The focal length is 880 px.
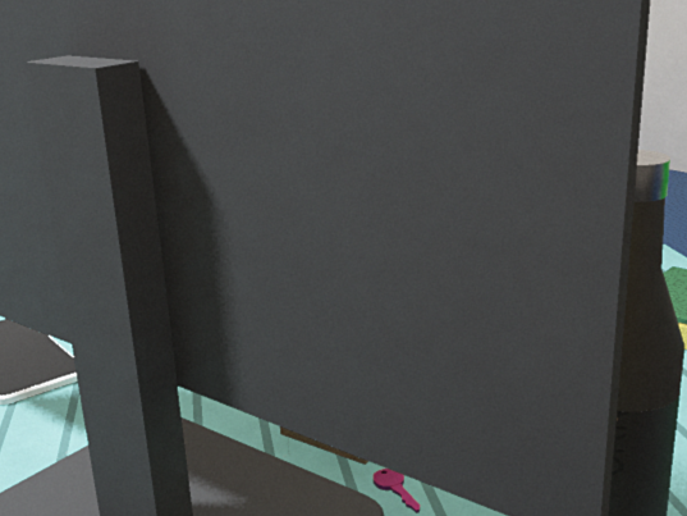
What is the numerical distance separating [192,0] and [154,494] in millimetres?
259

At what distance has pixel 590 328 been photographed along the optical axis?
1.013 ft

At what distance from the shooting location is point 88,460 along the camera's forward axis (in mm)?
585

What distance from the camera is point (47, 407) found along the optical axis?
0.68m

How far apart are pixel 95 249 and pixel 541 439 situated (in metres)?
0.24

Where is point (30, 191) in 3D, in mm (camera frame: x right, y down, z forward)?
(-182, -39, 508)

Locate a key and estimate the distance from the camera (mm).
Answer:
(395,487), 555 mm

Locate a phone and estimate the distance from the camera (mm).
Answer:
[12, 360], 738 mm

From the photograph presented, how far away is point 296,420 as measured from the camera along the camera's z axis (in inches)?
16.62

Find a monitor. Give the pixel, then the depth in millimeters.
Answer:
(268, 208), 391 millimeters

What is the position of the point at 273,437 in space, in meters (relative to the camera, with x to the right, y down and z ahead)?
(-0.050, 0.128, 0.623)

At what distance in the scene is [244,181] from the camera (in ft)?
1.30

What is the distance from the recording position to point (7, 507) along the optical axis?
53.9 cm

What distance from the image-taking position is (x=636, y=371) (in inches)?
16.05

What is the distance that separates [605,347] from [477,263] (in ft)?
0.18

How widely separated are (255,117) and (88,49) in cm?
11.3

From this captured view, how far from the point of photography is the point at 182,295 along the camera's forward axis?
1.471 feet
